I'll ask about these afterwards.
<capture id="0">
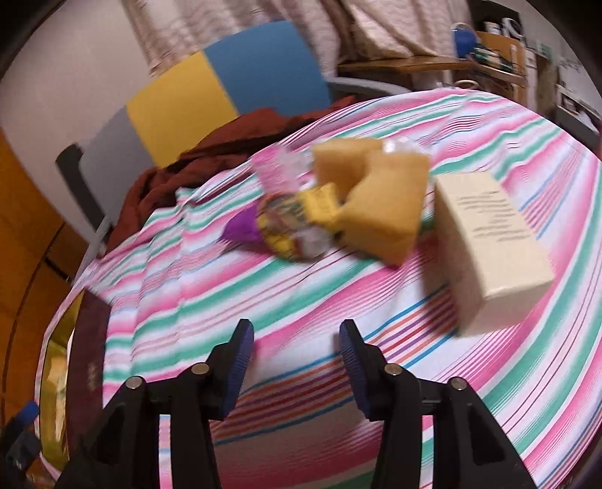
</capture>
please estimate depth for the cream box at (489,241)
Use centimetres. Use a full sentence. The camera is separated from the cream box at (489,241) by 8.8 cm.
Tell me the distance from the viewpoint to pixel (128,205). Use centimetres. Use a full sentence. The camera is separated from pixel (128,205) by 47.3 cm.
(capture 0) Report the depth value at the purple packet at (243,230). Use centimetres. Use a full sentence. The depth of the purple packet at (243,230) is 21.0 cm.
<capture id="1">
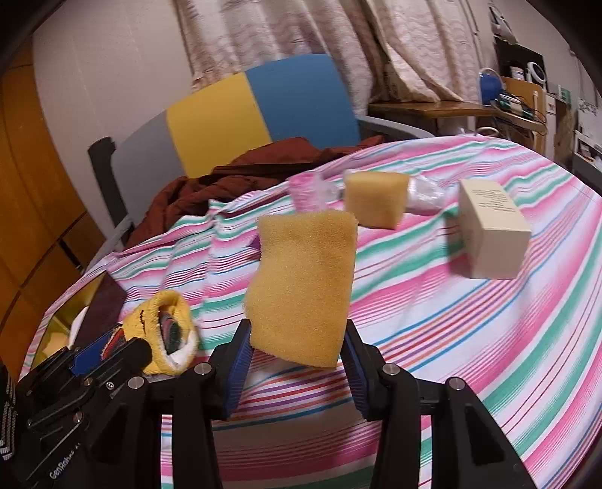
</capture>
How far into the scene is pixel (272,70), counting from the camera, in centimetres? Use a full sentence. Pixel (272,70) has a depth from the camera of 70.5 cm.
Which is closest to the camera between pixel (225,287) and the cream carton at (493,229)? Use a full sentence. When pixel (225,287) and the cream carton at (493,229) are compared by distance to the camera, the closer is the cream carton at (493,229).
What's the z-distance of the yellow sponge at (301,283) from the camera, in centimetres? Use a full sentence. The camera is separated from the yellow sponge at (301,283) by 10.8 cm.
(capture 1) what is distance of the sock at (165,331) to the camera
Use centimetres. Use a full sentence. The depth at the sock at (165,331) is 12.8 cm.
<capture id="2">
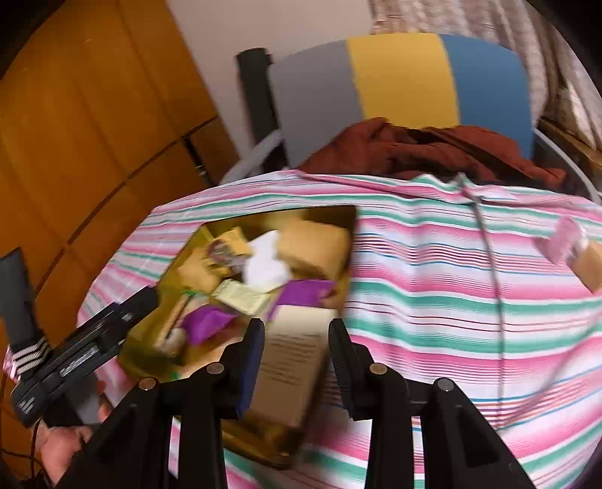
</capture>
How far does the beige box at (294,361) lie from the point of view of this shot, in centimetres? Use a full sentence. Relative to the camera, the beige box at (294,361) sits at a depth of 15.6 cm.
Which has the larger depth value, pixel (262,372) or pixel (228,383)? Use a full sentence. In this photo, of pixel (262,372) and pixel (228,383), the more distant one is pixel (262,372).
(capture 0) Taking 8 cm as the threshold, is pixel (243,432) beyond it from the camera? Yes.
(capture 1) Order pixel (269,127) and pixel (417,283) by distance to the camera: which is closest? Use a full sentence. Of the two, pixel (269,127) and pixel (417,283), the one nearest the camera is pixel (417,283).
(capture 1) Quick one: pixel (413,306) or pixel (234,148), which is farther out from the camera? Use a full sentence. Given pixel (234,148) and pixel (413,306), the farther one from the lens is pixel (234,148).
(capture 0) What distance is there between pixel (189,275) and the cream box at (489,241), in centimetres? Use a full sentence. Going straight from pixel (189,275) to the cream box at (489,241) covers 25.8 cm.
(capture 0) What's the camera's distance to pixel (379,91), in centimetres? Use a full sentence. Pixel (379,91) has a depth from the camera of 48.2 cm.
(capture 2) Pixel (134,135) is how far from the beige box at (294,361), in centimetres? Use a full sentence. The actual distance between the beige box at (294,361) and pixel (134,135) is close to 110.7 cm.
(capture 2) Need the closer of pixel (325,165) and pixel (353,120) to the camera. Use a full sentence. Between pixel (325,165) and pixel (353,120), the lens is nearest to pixel (325,165).
